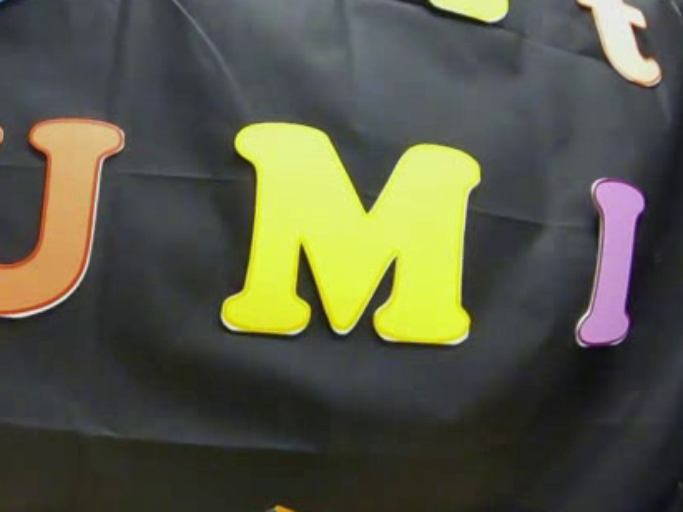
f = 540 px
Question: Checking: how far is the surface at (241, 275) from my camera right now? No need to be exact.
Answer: ~65 centimeters

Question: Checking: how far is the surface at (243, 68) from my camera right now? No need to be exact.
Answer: ~69 centimeters

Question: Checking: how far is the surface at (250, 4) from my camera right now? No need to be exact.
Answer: ~71 centimeters

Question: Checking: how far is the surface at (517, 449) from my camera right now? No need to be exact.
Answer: ~75 centimeters

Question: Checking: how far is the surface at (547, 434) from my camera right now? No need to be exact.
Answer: ~77 centimeters

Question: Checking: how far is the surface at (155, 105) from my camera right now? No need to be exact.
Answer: ~66 centimeters

